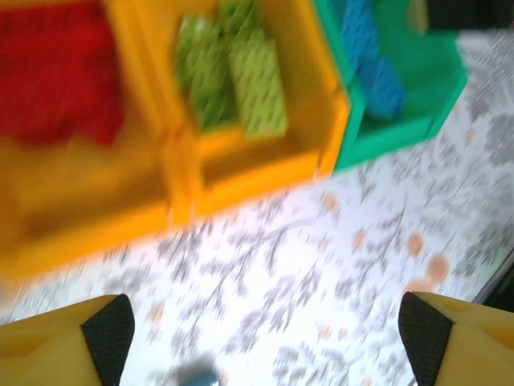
### Which direction, right or left, in the image should the lime legos @ (x=257, y=88) be carried to place it onto the red legos @ (x=56, y=72)?
Left

### In a mirror-image copy of this photo, is the red legos @ (x=56, y=72) to the right or left of the lime legos @ (x=257, y=88)?
Right

